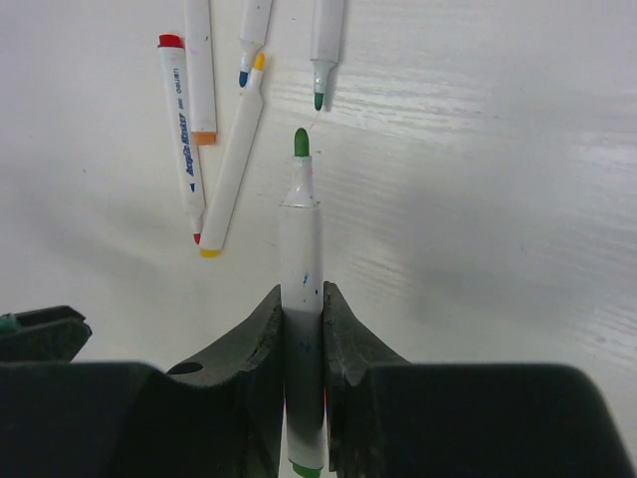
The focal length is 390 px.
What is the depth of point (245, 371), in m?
0.07
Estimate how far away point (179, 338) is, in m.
0.26
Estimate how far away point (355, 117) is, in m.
0.17
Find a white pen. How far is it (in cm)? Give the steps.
Position in the image: (321, 32)
Endpoints: (311, 53), (339, 55)
Size in the image = sqrt((339 - 311)^2 + (55 - 53)^2) = 28 px
Actual size: about 1.2 cm
Distance = focal length * actual size / size in the image = 390 * 1.2 / 28 = 16.7 cm
